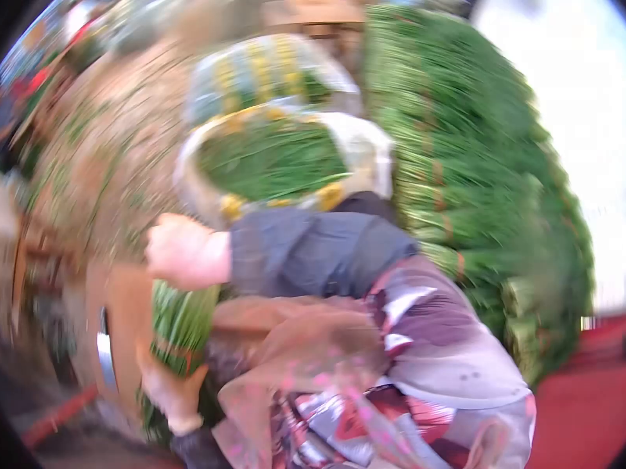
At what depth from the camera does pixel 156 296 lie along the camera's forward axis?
30.4 cm

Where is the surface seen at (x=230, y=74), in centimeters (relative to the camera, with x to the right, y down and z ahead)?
(-29.4, -55.5, 66.5)

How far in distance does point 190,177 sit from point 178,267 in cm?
48.5

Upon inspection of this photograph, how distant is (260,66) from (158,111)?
0.65 meters

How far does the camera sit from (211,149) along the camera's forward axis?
0.66 metres

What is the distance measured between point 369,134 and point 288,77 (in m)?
0.45

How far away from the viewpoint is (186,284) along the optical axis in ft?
0.78

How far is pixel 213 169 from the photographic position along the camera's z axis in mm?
655

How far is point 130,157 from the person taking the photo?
858mm

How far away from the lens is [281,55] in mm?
698

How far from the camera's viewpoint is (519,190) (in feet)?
2.00

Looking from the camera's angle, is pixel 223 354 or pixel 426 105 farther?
pixel 426 105

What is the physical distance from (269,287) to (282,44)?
2.968ft

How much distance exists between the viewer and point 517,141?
0.68 m

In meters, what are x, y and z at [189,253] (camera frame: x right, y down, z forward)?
(-0.130, 0.020, 0.230)

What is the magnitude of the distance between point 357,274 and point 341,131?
414 mm

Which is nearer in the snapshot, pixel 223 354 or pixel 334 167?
pixel 223 354

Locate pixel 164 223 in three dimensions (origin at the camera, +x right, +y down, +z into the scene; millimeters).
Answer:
(-177, -13, 246)

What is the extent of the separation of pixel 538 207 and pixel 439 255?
51.3cm

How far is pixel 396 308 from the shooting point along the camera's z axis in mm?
199
